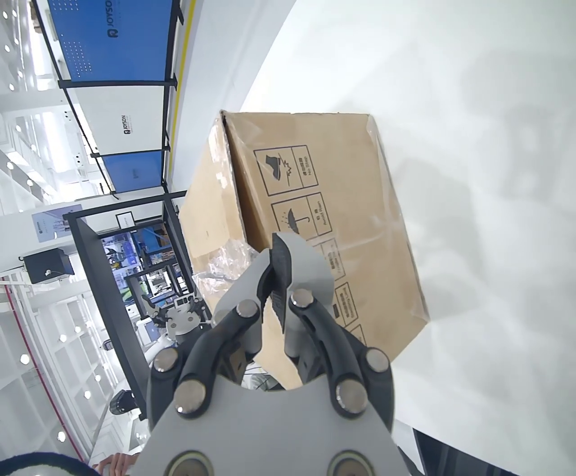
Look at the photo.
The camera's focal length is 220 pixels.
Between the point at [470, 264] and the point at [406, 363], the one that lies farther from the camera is the point at [406, 363].
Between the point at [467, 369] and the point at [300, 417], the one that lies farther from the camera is the point at [467, 369].
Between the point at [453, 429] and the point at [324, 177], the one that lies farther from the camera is the point at [453, 429].
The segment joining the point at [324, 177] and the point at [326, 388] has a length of 6 inches.
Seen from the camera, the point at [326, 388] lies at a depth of 2 inches.
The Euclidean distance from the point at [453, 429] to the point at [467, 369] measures 4 inches.
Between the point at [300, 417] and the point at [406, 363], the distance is 12 inches.
